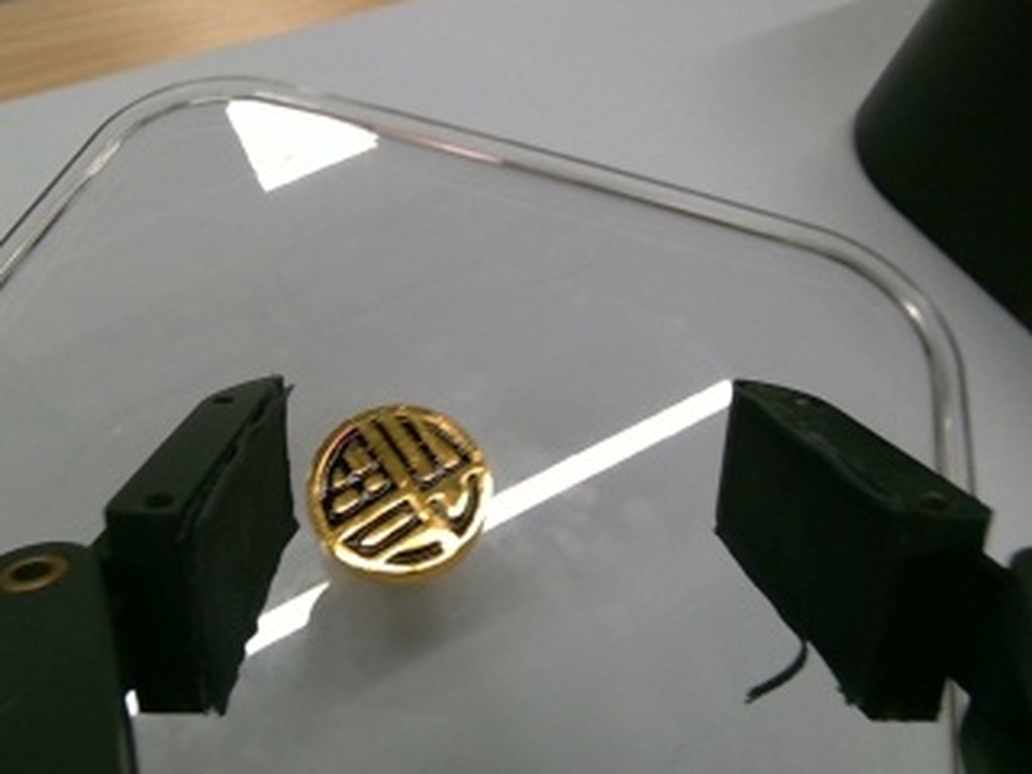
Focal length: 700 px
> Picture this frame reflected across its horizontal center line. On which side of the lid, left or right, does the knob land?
left
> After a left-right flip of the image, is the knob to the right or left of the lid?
right
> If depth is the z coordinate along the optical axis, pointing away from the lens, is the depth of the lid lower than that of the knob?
no
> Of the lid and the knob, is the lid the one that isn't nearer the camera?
yes
